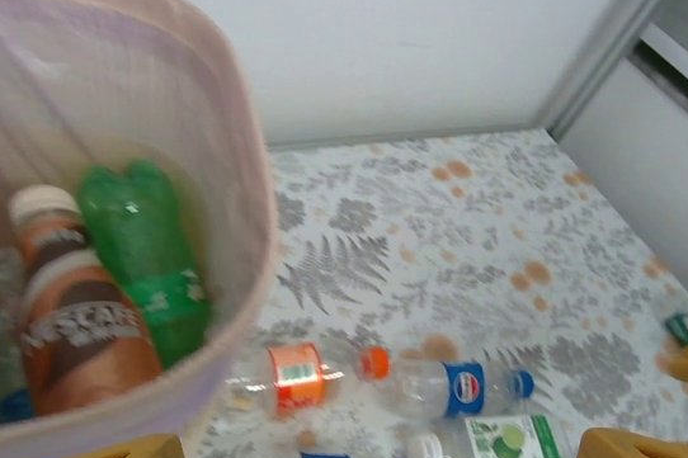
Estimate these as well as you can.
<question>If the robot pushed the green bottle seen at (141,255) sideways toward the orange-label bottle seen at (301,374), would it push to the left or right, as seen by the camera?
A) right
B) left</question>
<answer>A</answer>
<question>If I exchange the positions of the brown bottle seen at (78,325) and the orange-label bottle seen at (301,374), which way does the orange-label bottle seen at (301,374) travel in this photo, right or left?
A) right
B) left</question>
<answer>B</answer>
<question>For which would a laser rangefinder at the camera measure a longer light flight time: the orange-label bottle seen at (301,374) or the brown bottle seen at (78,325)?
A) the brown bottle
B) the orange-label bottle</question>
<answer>B</answer>
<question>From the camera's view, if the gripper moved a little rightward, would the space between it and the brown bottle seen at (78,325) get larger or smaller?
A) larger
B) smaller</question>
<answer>A</answer>
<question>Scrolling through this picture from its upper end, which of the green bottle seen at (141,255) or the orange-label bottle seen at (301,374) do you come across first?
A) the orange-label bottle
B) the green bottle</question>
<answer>B</answer>
